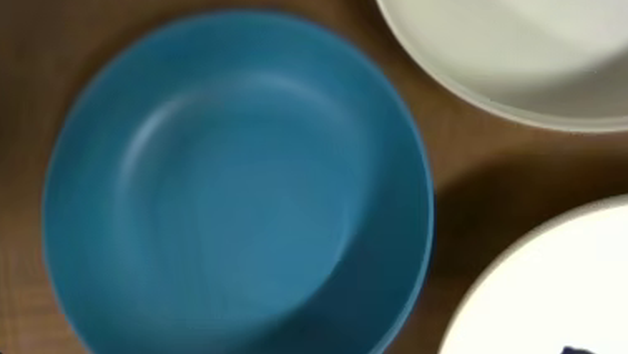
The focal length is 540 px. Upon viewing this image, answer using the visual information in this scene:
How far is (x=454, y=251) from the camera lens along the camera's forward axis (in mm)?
295

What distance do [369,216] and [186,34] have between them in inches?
5.44

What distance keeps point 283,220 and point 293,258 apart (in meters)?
0.022

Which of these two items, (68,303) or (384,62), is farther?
(384,62)

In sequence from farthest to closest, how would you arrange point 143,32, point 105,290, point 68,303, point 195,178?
1. point 143,32
2. point 195,178
3. point 105,290
4. point 68,303

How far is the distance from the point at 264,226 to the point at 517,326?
0.141 meters

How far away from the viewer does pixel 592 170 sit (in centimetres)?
29.1

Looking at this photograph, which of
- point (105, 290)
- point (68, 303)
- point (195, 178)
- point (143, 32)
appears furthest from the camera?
point (143, 32)

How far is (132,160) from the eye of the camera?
313mm

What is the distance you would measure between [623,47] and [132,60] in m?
0.261

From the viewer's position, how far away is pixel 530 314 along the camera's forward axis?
27.3cm

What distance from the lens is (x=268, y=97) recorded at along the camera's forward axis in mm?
312

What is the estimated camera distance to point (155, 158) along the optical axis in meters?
0.317

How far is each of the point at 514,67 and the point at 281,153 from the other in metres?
0.135

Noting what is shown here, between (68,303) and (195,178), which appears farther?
(195,178)

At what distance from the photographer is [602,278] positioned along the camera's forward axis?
276mm

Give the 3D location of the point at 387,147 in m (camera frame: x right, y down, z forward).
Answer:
(0.037, -0.015, 0.276)

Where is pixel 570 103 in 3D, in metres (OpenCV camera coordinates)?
(0.128, -0.037, 0.281)

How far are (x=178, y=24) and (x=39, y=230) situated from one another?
0.163 m

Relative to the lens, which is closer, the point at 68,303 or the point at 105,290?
the point at 68,303

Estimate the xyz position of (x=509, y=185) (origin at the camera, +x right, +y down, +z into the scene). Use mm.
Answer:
(103, 5, 296)

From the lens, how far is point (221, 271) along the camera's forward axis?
310mm

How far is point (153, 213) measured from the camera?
31.6 cm
